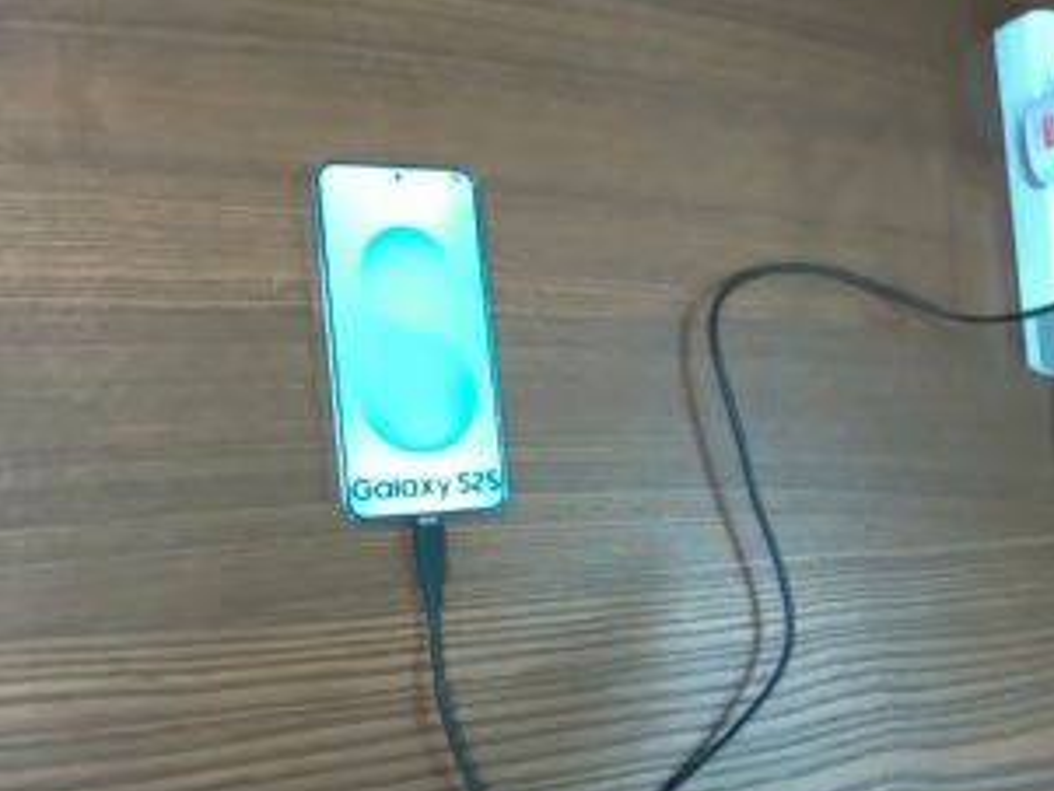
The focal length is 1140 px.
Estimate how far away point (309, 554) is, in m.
0.446
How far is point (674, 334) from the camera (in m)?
0.534
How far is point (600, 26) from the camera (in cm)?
53.1
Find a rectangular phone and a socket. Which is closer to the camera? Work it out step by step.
Rectangular phone: pixel (397, 215), depth ≈ 46.7 cm
Socket: pixel (1041, 54), depth ≈ 63.6 cm
Comparison: 46.7 < 63.6
Closer: rectangular phone
